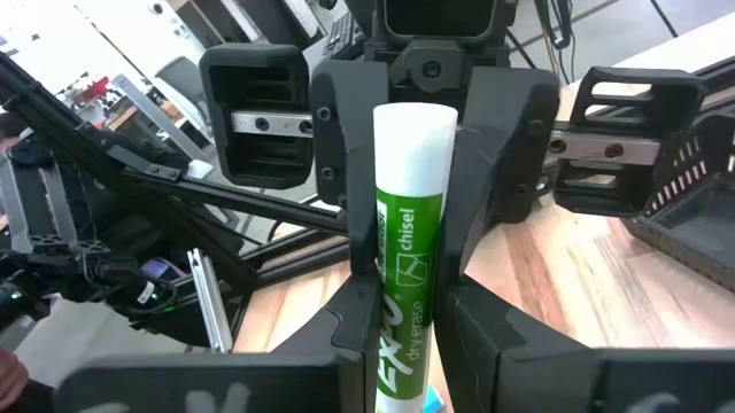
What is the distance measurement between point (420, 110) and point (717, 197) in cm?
33.8

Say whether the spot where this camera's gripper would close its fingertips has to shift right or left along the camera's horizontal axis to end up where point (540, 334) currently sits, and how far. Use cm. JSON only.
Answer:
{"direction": "right", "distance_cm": 1.9}

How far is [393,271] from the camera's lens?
0.294 feet

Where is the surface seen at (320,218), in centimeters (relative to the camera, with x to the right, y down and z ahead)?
(-5.7, 1.2, 44.1)

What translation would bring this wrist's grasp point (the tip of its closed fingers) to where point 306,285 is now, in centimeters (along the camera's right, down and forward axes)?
(-9.4, 8.3, 38.4)

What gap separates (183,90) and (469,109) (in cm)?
352.5

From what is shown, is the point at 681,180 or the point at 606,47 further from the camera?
the point at 606,47

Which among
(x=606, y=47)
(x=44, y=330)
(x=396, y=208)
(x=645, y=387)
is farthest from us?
(x=44, y=330)

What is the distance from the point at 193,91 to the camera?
3.185 m

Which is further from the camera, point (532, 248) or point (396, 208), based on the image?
point (532, 248)

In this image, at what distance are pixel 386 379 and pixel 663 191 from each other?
30.8 cm

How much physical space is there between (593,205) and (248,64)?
151 mm

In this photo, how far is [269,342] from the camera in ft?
1.484

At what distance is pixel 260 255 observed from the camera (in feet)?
1.834

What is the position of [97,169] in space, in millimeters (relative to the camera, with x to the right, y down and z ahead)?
(-301, -43, 408)

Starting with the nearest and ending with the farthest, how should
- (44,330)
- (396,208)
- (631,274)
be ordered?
(396,208) < (631,274) < (44,330)

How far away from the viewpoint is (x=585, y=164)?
153mm

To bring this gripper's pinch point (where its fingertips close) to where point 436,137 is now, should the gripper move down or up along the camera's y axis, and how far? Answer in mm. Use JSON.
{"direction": "up", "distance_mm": 33}

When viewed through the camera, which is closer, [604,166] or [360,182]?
[360,182]

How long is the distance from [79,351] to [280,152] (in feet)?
10.773

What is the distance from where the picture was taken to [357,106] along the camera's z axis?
12.7 cm

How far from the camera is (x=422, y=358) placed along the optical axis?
99 millimetres

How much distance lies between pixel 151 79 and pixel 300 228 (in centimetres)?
352.9

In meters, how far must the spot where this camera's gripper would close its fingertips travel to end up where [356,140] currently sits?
0.043

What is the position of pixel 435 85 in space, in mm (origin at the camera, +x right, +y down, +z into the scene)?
(27, -49, 149)

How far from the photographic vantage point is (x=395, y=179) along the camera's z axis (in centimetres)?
8.1

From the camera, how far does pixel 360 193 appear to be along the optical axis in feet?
0.338
